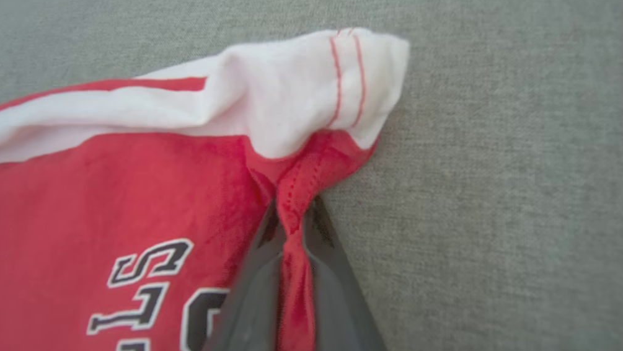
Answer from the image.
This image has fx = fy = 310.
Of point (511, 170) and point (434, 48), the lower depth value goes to point (511, 170).
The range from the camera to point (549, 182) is 8 cm.
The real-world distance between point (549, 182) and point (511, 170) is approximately 1 cm.
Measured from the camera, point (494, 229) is 8 cm away.
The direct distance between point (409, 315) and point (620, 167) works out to 7 cm.
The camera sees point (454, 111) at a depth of 10 cm.
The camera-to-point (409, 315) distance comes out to 8 cm.
